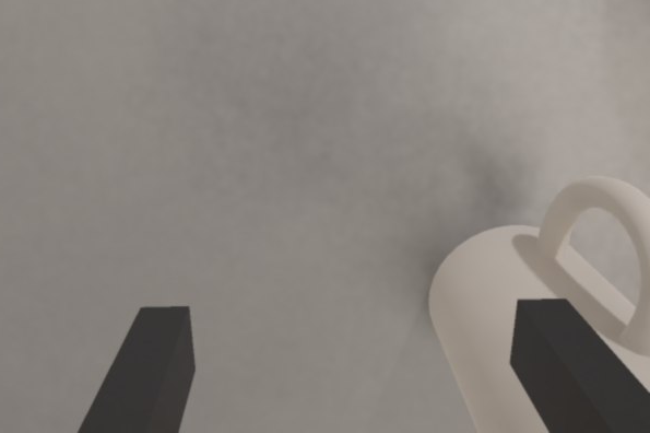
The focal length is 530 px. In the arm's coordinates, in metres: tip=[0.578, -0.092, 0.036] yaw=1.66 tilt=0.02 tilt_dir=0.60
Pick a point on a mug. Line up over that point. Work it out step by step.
Mug: pixel (536, 270)
Going straight down, the gripper lands at: (325, 176)
Gap right in the picture ≈ 0.069 m
Gap up in the picture ≈ -0.023 m
Picture right, in the arm's axes = (cos(yaw), sin(yaw)) = (cos(1.66), sin(1.66)) = (-0.089, 0.996)
Picture up, in the arm's axes = (-sin(yaw), cos(yaw)) = (-0.996, -0.089)
Move = gap right × picture right + gap up × picture up = 0.069 × (-0.089, 0.996) + (-0.023) × (-0.996, -0.089) = (0.017, 0.071) m
Goal = tip + move = (0.578, -0.092) + (0.017, 0.071) = (0.595, -0.021) m
Distance to move = √(0.017² + 0.071²) = 0.073 m
Lined up before the move (within 0.02 m)? 0.073 ≥ 0.02, so no
